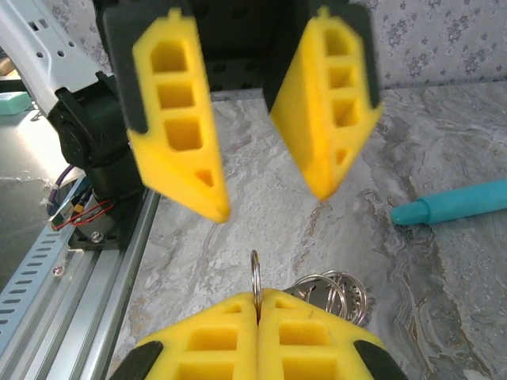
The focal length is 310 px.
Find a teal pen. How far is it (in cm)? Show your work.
Location: (476, 199)
Edges: (447, 191), (453, 219)
Size in pixels = √((453 − 447)² + (219 − 191)²) = 29 px
True size ≈ 3.1 cm
Distance from the camera = focal length × true size ÷ size in pixels = 310 × 3.1 ÷ 29 = 33.1 cm
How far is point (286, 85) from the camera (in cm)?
13.2
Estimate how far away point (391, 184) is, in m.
0.405
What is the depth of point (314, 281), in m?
0.288
